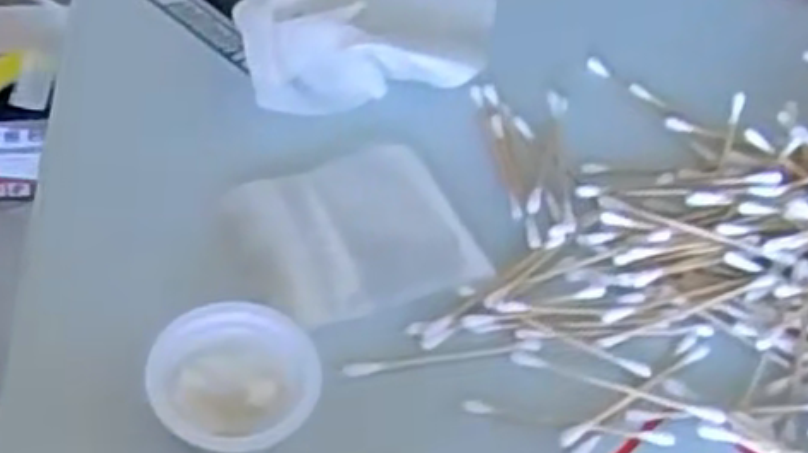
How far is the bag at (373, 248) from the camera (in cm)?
43.8
